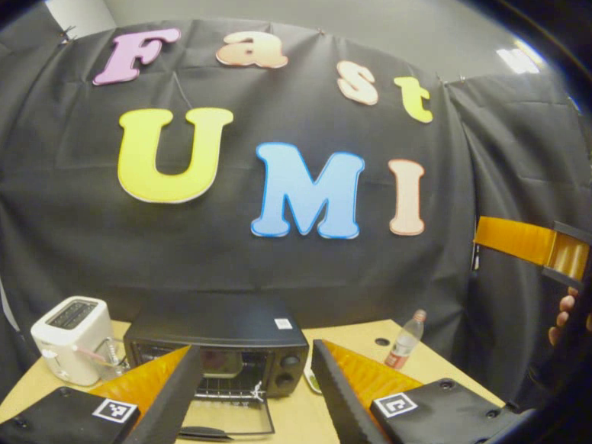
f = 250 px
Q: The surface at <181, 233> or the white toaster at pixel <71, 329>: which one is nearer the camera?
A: The white toaster at pixel <71, 329>.
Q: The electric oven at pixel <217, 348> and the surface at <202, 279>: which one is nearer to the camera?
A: The electric oven at pixel <217, 348>.
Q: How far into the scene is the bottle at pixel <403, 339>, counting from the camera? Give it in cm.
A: Around 51 cm.
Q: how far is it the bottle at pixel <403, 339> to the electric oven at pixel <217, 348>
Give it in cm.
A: Around 45 cm.
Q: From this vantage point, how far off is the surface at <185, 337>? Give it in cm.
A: Around 35 cm.
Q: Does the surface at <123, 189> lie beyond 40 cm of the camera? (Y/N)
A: Y.
